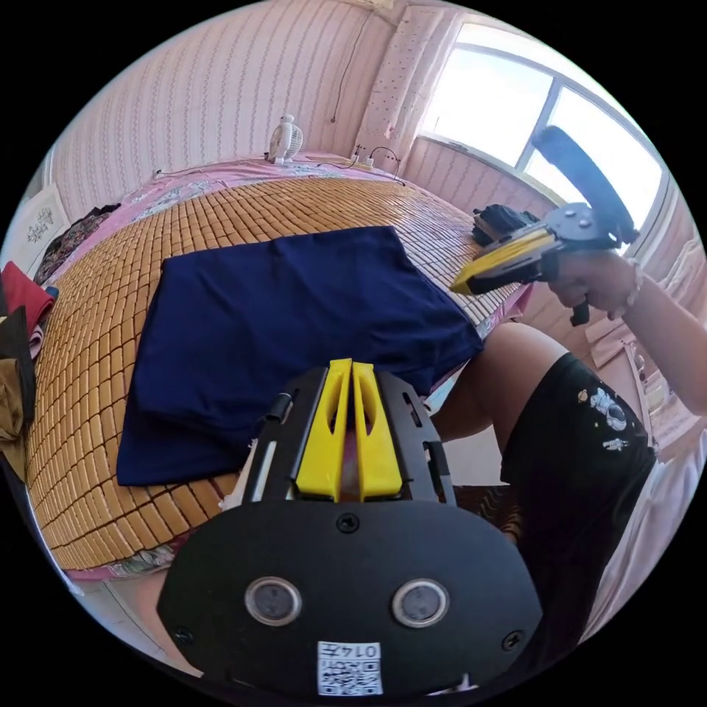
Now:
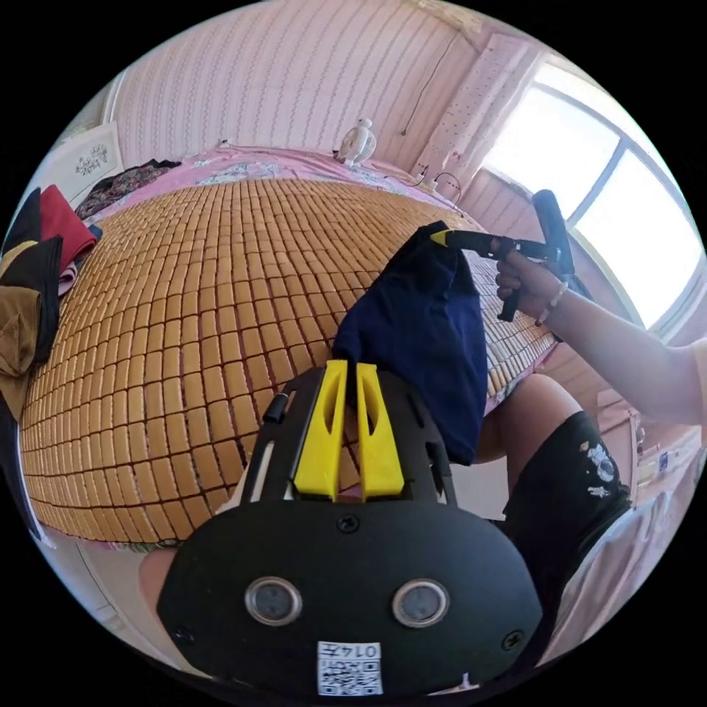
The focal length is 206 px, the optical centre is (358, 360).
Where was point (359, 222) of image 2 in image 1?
[285, 212]
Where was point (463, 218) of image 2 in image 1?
[406, 186]
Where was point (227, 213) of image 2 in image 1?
[158, 239]
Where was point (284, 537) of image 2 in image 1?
on the gripper
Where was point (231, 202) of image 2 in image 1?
[162, 228]
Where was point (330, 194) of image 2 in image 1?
[257, 194]
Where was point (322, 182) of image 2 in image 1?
[250, 185]
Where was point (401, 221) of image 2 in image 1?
[331, 200]
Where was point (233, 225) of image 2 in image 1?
[163, 249]
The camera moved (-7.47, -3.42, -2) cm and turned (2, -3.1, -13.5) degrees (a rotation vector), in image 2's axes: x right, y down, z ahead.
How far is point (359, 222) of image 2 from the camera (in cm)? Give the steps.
Match in image 1: (285, 212)
Lens distortion: too large to triangulate
Depth ≈ 47.9 cm
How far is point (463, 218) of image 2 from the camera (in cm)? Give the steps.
Match in image 1: (406, 186)
Lens distortion: too large to triangulate
Depth ≈ 93.5 cm
